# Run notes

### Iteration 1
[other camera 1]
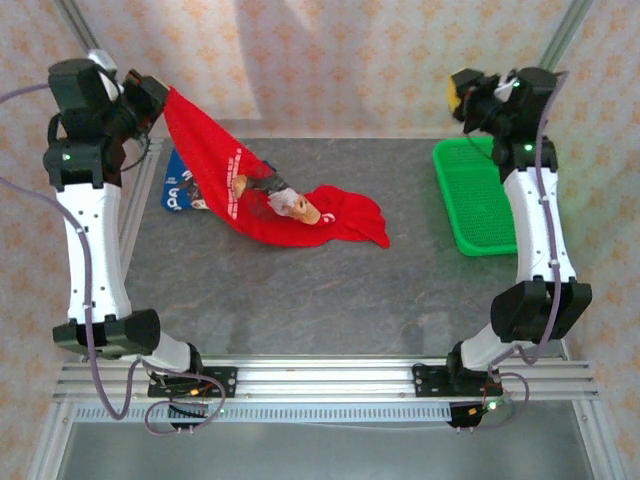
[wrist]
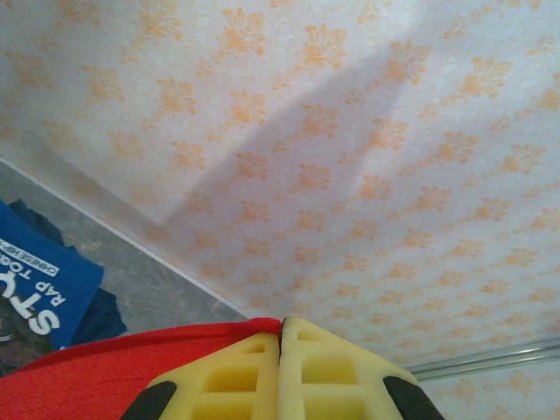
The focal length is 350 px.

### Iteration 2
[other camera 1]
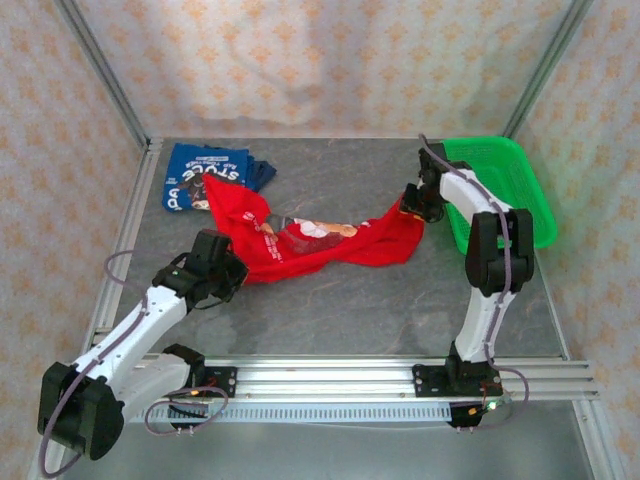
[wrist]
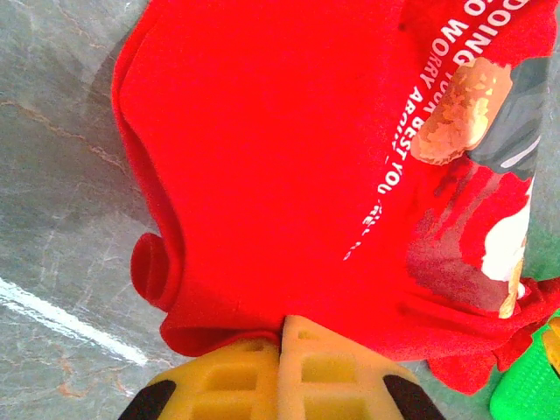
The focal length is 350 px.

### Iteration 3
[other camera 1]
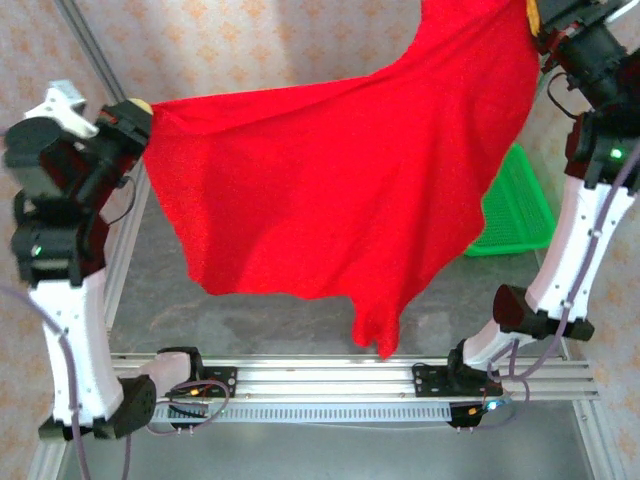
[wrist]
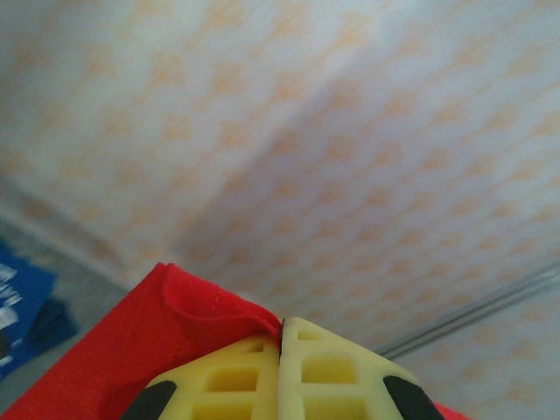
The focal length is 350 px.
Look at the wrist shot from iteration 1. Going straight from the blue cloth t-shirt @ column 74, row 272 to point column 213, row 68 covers 13.0 inches.
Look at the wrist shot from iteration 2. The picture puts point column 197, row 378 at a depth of 2.6 inches.
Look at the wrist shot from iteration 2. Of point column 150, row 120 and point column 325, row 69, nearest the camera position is point column 150, row 120.
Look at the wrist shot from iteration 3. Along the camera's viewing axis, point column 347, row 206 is 27.1 inches out.
